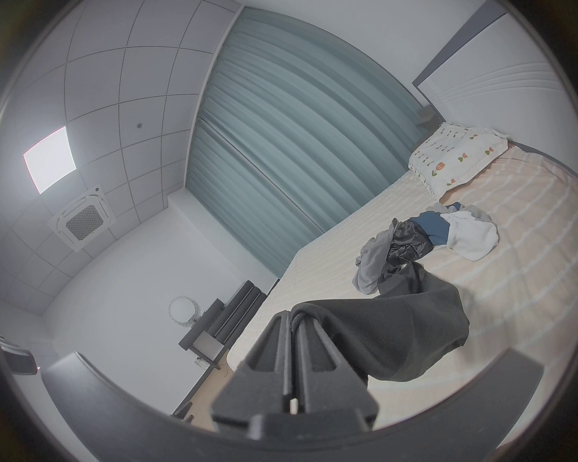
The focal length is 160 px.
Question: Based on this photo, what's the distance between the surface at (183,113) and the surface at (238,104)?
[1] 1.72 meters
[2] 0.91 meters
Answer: 2

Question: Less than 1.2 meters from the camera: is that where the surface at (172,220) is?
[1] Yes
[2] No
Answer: 2

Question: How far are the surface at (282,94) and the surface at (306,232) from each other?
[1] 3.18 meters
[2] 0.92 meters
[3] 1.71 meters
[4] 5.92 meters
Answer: 3

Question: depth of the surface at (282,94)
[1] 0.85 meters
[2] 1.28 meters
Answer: 2

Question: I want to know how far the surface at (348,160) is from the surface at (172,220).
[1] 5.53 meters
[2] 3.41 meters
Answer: 2

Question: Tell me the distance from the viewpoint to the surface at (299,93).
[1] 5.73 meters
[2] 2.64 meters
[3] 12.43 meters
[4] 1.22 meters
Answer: 4

